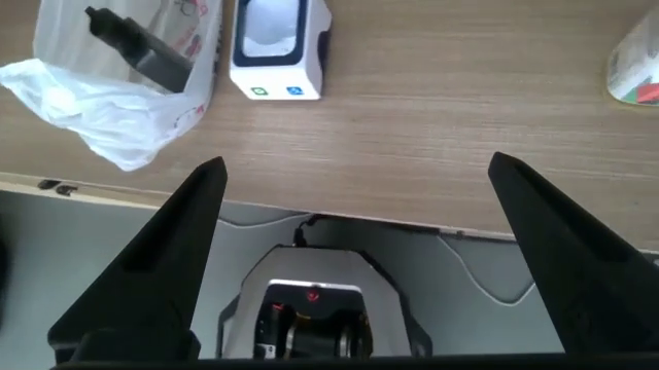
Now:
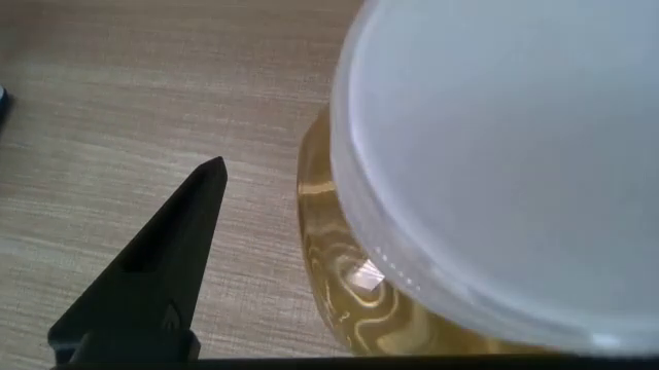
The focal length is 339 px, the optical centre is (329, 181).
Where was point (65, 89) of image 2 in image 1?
[352, 17]
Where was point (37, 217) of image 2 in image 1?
[364, 87]
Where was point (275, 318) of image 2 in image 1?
[525, 116]
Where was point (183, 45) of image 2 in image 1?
out of view
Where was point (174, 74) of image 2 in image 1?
out of view
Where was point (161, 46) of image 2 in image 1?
out of view
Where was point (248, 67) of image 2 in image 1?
out of view
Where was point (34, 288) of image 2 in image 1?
[376, 122]
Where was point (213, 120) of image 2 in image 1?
[457, 17]
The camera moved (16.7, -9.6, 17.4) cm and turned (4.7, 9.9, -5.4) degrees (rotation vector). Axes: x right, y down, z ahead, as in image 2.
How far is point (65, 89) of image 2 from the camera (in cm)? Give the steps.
Match in image 1: (352, 17)
Lens distortion: small
Without the rotation = (352, 17) rotated by (-4.7, -9.9, 5.4) degrees = (307, 50)
Shift in x = 307 - 65 = 242 px
Pixels from centre = 307 - 329 = -22 px
Depth = (focal length * move right - pixels from centre * move ahead) / shift = (339 * 16.7 - (-22) * 17.4) / 242 = (5661.3 - (-382.8)) / 242 = 6044.1 / 242 = 25.0 cm
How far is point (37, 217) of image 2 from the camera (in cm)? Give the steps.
Match in image 1: (364, 87)
Lens distortion: small
Without the rotation = (364, 87) rotated by (-4.7, -9.9, 5.4) degrees = (312, 118)
Shift in x = 312 - 37 = 275 px
Pixels from centre = 312 - 329 = -17 px
Depth = (focal length * move right - pixels from centre * move ahead) / shift = (339 * 16.7 - (-17) * 17.4) / 275 = (5661.3 - (-295.8)) / 275 = 5957.1 / 275 = 21.7 cm
